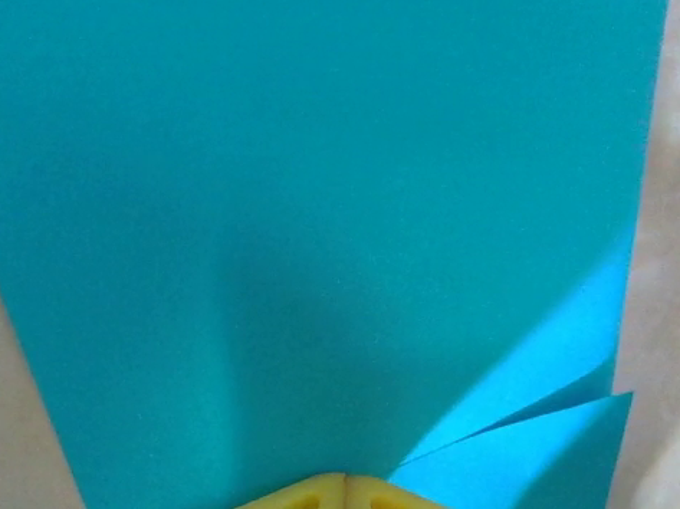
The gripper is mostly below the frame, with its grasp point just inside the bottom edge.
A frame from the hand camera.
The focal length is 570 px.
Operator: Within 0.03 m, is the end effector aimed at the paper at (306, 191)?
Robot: No
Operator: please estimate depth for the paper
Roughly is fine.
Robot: About 0.08 m
